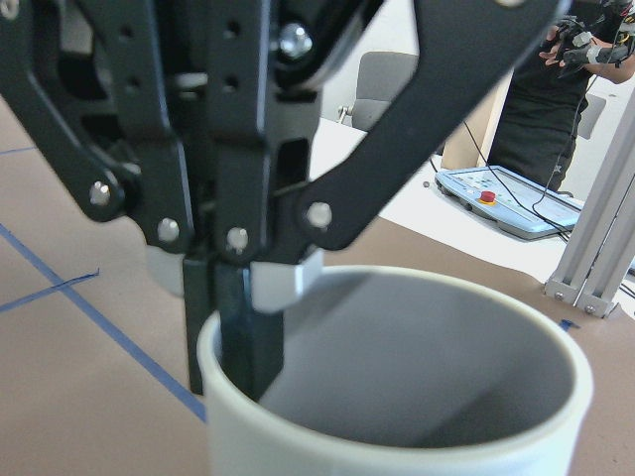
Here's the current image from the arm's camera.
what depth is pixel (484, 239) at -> ~88.1 centimetres
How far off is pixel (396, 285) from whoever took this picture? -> ~14.7 centimetres
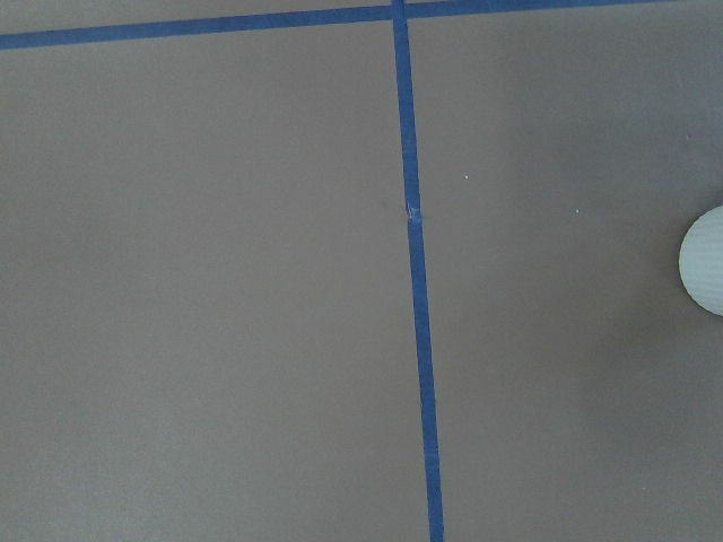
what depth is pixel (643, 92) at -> ~35.6 centimetres
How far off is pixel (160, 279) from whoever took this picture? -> ~35.7 centimetres
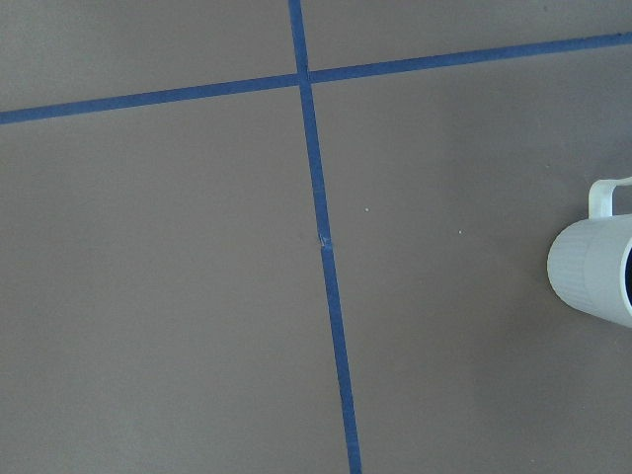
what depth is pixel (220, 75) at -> ~37.6 centimetres
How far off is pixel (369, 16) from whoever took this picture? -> ~37.7 centimetres
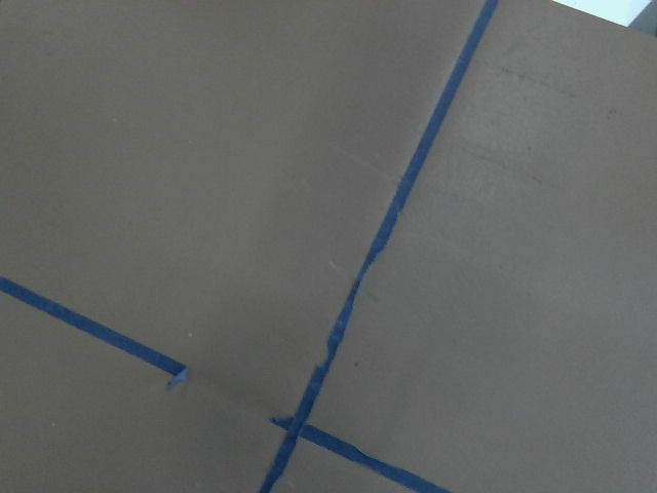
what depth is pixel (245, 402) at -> ~34.2 centimetres
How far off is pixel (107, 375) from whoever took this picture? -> ~34.9 centimetres
